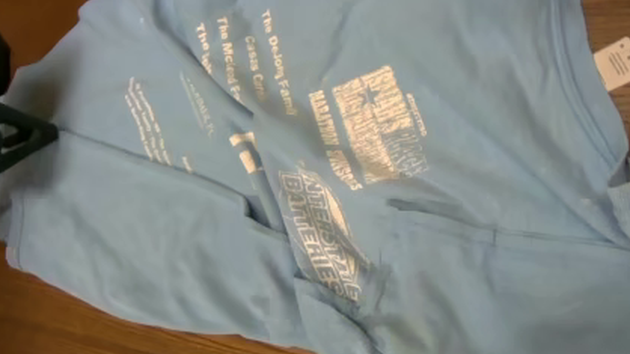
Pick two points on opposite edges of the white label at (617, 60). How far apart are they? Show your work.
Actual span ≈ 2.6 cm
Edge pixels: (610, 46), (629, 82)
Span in pixels = √((629 − 610)² + (82 − 46)²) = 41 px
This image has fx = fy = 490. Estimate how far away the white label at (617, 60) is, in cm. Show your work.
Distance = focal length × actual span / span in pixels = 490 × 2.6 / 41 = 31.1 cm
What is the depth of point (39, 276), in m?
0.509
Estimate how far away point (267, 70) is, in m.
0.407
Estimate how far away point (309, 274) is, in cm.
37.7
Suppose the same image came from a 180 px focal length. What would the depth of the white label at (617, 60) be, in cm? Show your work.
Distance = focal length × actual span / span in pixels = 180 × 2.6 / 41 = 11.4 cm
